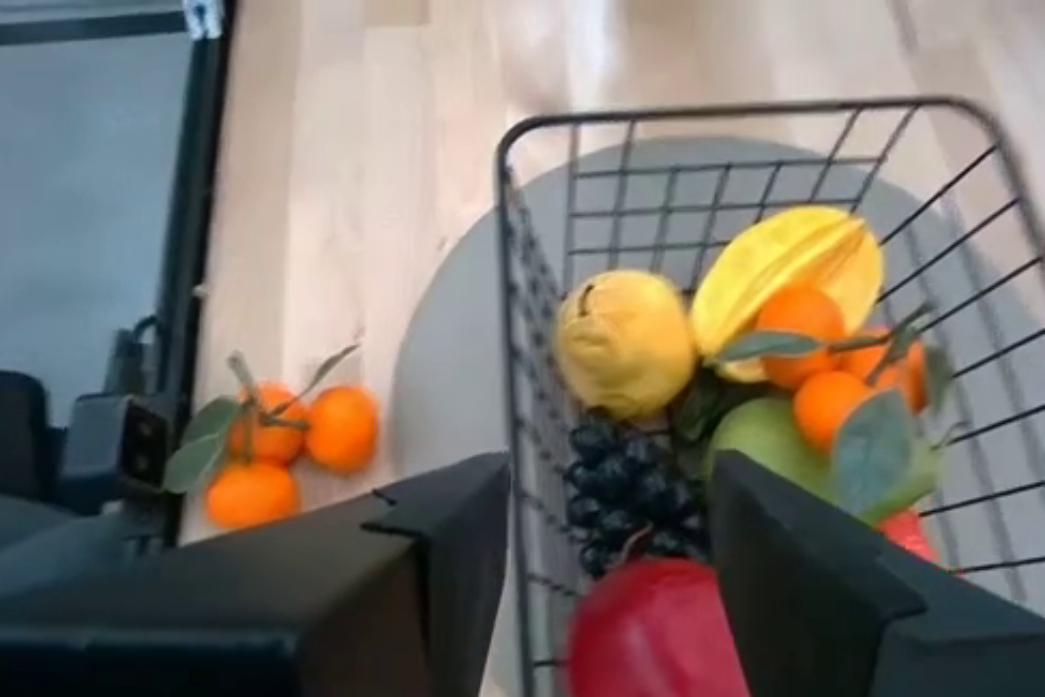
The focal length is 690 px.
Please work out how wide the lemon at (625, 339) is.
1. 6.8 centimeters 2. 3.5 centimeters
1. 6.8 centimeters
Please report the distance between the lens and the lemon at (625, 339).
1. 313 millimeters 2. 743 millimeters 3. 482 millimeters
1. 313 millimeters
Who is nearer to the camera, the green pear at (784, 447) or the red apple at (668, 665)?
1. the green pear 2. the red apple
2. the red apple
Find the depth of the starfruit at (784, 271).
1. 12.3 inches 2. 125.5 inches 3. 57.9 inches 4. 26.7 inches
1. 12.3 inches
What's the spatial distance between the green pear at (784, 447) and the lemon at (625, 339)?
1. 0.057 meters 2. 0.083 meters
2. 0.083 meters
